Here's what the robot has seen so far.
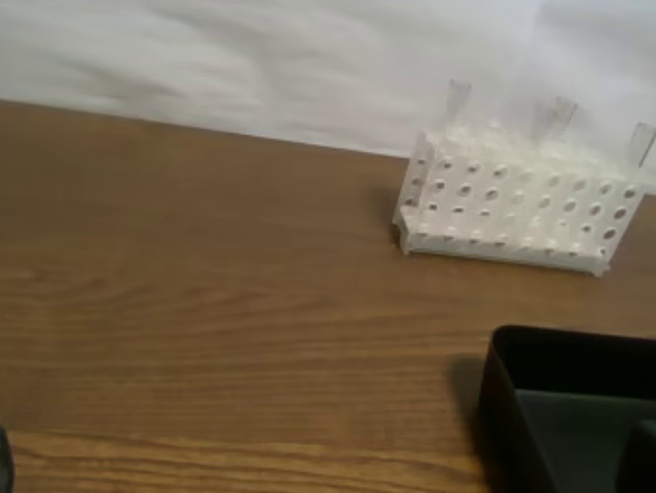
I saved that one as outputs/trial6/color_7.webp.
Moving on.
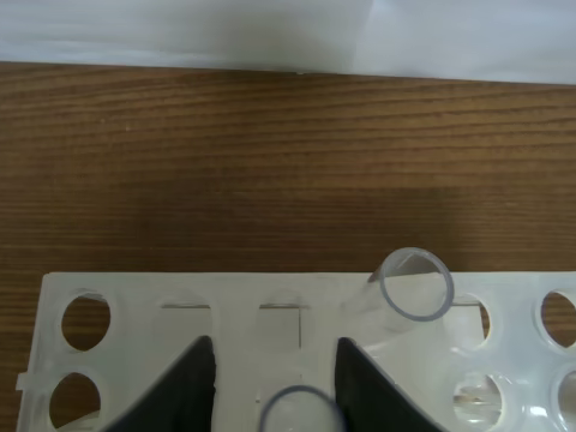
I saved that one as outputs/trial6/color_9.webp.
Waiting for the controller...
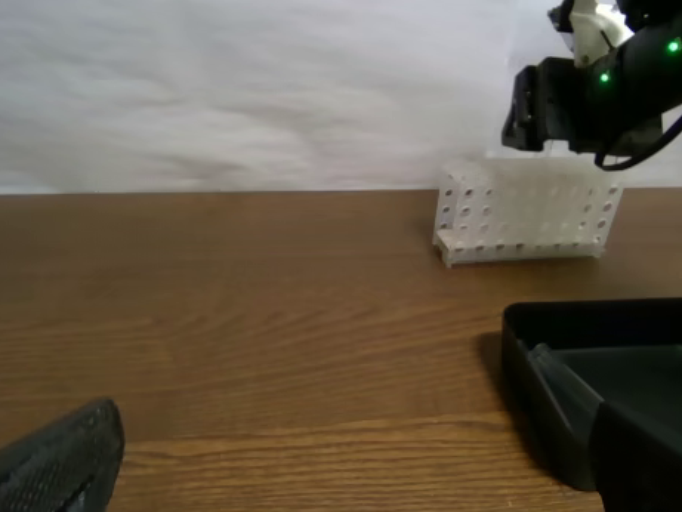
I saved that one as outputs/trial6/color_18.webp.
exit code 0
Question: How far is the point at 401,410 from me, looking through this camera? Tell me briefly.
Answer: 12.7 in.

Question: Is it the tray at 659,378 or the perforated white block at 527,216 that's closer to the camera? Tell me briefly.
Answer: The tray, by the look of it.

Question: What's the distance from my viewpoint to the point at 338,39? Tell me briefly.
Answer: The camera is 21.4 in from the point at 338,39.

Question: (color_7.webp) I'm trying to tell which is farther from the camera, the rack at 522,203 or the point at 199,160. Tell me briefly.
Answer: I'd go with the point at 199,160.

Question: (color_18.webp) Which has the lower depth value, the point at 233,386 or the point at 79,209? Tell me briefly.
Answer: The point at 233,386, I think.

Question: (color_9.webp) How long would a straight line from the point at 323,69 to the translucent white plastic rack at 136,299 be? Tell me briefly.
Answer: It comes to 7.7 in.

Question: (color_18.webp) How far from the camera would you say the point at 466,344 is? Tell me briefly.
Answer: Approximately 15.1 in.

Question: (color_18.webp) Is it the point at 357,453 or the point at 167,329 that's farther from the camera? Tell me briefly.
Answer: The point at 167,329 is further.

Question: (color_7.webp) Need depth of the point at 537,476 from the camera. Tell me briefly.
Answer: Roughly 11.6 in from the viewpoint.

